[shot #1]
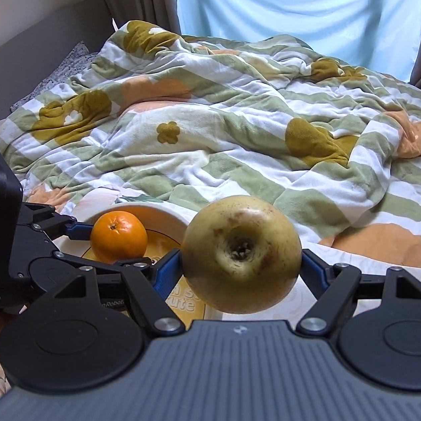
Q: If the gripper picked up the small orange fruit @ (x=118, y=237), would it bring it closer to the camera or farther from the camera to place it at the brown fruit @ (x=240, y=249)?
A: Closer.
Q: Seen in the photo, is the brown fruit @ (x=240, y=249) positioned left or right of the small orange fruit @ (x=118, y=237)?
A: Right.
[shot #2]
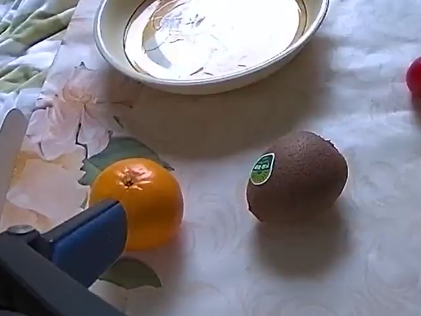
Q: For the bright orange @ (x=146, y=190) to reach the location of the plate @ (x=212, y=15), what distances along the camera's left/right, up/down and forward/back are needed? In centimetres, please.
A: 1.5 cm right, then 12.3 cm up, then 15.7 cm forward.
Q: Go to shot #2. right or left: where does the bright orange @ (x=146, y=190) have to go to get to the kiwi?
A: Right.
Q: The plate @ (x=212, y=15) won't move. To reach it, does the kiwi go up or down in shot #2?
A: Up.
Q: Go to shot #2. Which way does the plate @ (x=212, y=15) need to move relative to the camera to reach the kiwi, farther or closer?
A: Closer.
